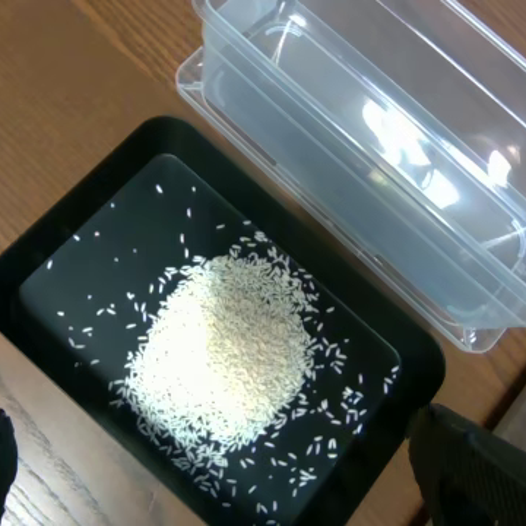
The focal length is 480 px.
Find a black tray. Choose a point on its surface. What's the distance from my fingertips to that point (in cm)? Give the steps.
Where the fingertips would meet: at (205, 432), depth ≈ 9.5 cm
Black tray: at (113, 205), depth ≈ 35.5 cm
Forward = object depth - fingertip depth = 35.5 - 9.5 = 26.0 cm
Right of the fingertips ≈ -7.2 cm
Down from the fingertips ≈ -7.8 cm
Straight-line distance = sqrt(forward^2 + right^2 + down^2) = sqrt(26.0^2 + (-7.2)^2 + (-7.8)^2) = 28.1 cm
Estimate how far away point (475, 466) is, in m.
0.074
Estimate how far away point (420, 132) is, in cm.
39.8
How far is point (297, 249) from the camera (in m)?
0.360
